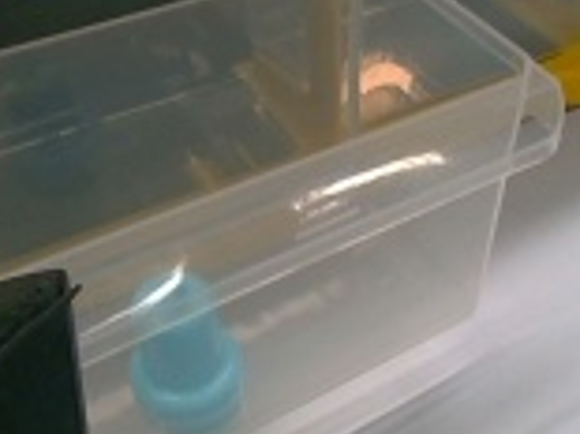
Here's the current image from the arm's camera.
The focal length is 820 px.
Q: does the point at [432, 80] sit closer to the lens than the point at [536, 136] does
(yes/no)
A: no
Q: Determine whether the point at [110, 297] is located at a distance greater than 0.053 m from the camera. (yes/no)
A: yes
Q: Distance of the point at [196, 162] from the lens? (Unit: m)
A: 0.241
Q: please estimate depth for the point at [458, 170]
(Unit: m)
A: 0.154
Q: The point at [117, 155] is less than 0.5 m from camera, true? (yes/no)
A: yes
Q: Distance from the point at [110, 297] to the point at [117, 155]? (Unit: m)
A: 0.100
